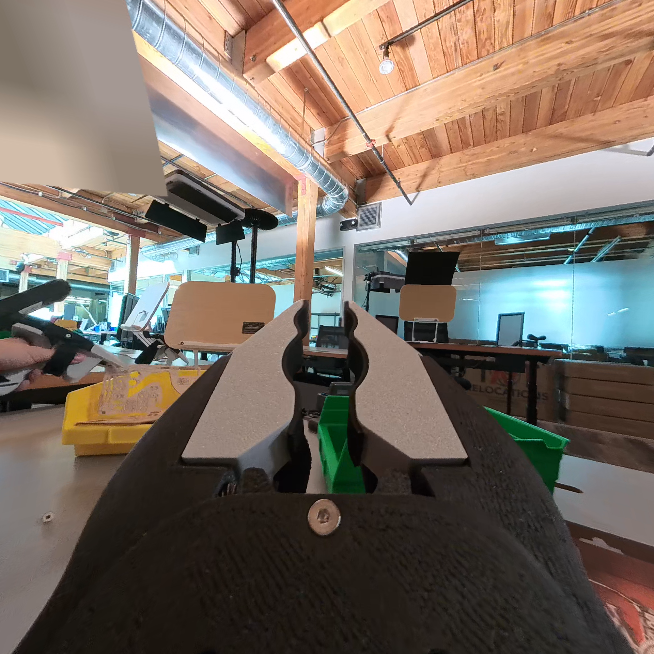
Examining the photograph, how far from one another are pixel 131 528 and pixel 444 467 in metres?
0.07

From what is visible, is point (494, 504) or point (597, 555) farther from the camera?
point (597, 555)

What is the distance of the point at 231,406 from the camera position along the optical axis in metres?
0.08

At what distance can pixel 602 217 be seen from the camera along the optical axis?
302.5 cm

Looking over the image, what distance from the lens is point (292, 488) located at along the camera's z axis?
1.231ft

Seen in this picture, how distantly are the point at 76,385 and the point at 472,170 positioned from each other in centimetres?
443.7

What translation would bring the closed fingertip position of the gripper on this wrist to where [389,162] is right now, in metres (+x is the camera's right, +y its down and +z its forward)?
(0.910, -2.371, 3.819)

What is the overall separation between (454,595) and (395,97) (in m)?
3.83

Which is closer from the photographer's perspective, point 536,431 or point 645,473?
point 536,431

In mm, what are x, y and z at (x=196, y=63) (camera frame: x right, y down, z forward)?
(-871, -1751, 1826)

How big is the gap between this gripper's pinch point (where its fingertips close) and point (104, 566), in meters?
0.12

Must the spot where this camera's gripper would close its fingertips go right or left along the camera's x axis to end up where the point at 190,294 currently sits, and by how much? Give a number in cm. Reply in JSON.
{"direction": "left", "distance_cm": 45.6}

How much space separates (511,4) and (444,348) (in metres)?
2.67

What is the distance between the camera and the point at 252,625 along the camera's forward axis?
39 millimetres

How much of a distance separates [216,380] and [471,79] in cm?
360.1

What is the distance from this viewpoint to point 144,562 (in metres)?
0.04

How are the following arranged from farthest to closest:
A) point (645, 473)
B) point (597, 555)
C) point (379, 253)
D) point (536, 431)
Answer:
point (379, 253), point (645, 473), point (536, 431), point (597, 555)

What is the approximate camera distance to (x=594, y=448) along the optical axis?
8.110ft

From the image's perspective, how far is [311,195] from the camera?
3.49m

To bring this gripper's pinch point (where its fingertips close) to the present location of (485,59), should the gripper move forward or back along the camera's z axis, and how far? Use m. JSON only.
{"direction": "forward", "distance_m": 2.292}

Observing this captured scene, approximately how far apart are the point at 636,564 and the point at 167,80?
3.29m

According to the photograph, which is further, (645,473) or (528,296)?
(528,296)

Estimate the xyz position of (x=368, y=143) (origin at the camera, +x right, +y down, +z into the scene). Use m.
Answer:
(0.420, -1.877, 2.807)

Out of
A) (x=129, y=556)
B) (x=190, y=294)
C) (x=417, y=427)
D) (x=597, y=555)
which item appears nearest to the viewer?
(x=129, y=556)

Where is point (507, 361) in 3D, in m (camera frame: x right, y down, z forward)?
(1.019, 0.193, 1.550)

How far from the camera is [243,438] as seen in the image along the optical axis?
0.224 ft

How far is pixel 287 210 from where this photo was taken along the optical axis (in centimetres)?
345.7
